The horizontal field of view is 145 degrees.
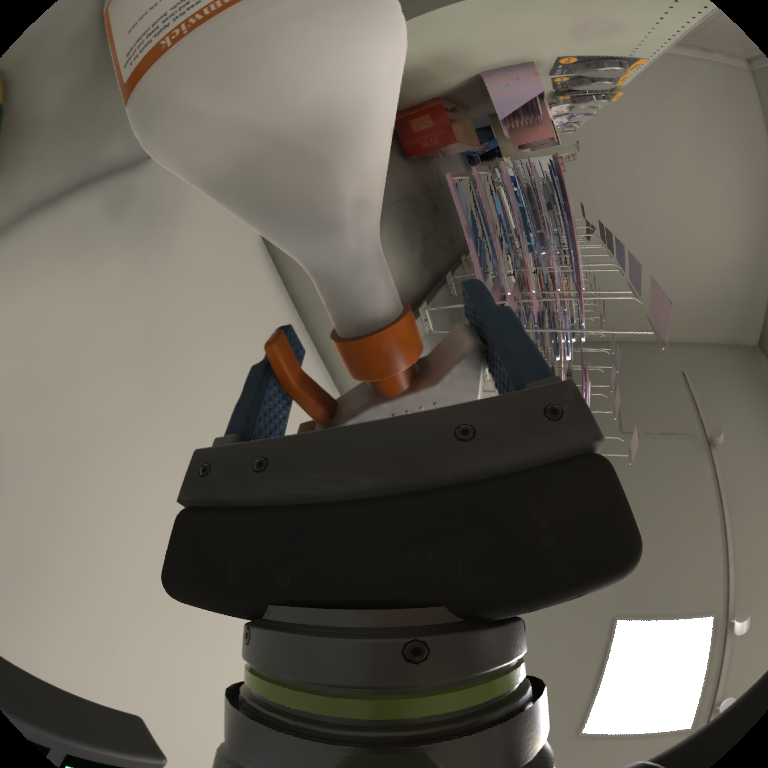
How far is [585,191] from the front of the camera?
1675mm

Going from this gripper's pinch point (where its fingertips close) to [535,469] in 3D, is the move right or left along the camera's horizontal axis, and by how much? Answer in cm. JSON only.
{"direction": "right", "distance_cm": 3.3}

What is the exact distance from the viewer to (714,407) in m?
1.276

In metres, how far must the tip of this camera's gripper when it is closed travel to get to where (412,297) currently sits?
0.352

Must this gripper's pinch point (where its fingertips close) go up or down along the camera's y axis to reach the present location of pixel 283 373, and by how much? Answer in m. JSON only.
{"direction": "down", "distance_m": 0.030}

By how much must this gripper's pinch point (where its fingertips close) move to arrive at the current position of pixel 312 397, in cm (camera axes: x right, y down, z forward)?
(-2.8, 4.0, -2.1)

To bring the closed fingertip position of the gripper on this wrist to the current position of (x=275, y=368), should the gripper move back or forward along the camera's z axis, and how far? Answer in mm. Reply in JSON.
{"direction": "back", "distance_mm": 31}

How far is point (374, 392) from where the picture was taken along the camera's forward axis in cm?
12.6

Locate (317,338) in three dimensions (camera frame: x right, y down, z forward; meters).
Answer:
(-0.089, -0.061, 0.399)

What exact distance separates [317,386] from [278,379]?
20 mm

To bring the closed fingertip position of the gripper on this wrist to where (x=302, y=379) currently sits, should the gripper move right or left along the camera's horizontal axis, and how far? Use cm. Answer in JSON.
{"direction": "left", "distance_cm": 3.3}

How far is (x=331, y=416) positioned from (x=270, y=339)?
0.143ft

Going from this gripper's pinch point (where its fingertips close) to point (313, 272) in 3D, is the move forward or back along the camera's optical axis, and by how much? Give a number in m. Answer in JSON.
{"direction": "back", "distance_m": 0.057}

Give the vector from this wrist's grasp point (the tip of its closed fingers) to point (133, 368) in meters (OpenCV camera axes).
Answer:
(-0.229, 0.019, 0.064)

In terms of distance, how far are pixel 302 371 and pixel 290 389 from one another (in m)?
0.012

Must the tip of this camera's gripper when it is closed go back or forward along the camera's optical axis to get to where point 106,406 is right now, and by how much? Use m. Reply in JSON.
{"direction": "forward", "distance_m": 0.041}

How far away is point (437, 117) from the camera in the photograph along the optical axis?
0.372 meters

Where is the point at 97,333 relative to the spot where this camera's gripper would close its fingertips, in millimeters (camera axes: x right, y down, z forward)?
(-251, -11, 31)

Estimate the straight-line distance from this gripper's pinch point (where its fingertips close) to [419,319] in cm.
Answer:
29.9

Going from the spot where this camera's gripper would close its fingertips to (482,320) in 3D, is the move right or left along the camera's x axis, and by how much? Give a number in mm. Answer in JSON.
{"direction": "right", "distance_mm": 41}
